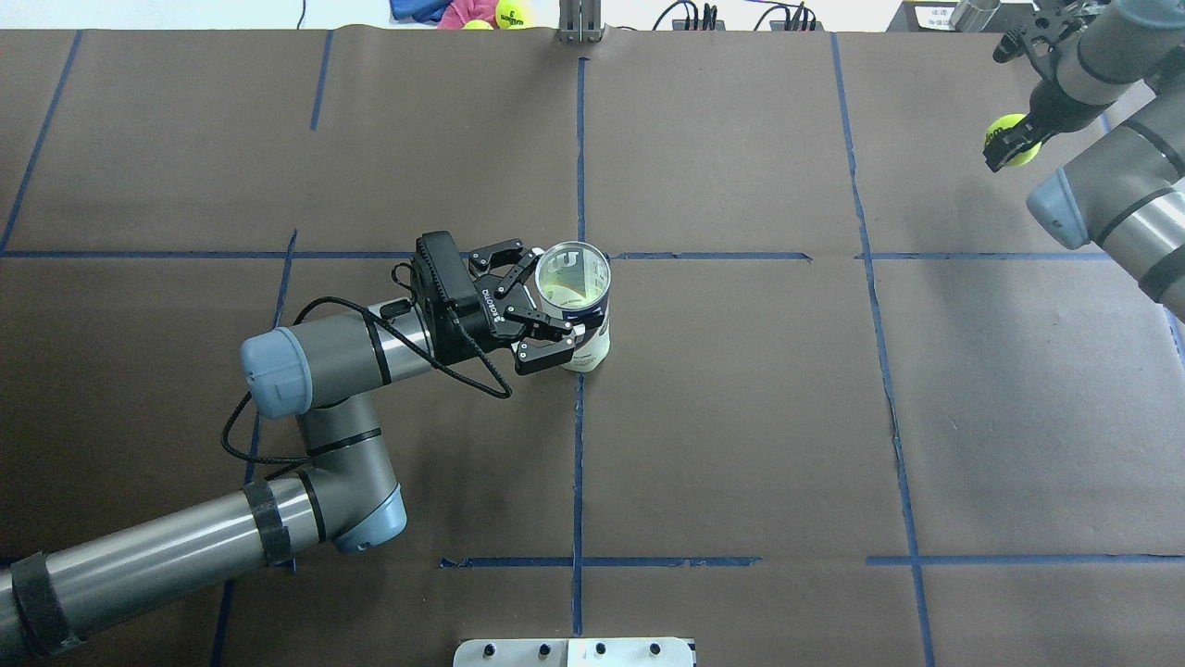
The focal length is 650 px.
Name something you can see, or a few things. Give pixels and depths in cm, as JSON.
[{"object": "white tennis ball can", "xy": [574, 278], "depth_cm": 74.0}, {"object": "aluminium frame post", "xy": [580, 20], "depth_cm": 99.0}, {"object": "small metal cup", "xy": [966, 15], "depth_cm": 107.8}, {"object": "pink cloth", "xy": [458, 13], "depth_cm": 115.9}, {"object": "spare tennis ball on desk", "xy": [510, 14], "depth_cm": 112.1}, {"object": "blue cloth", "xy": [428, 11], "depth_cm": 117.1}]
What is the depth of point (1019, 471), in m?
0.798
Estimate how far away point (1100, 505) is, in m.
0.788
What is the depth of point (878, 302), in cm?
87.4
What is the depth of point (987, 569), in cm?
76.1
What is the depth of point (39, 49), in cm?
102.1
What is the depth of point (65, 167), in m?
0.935
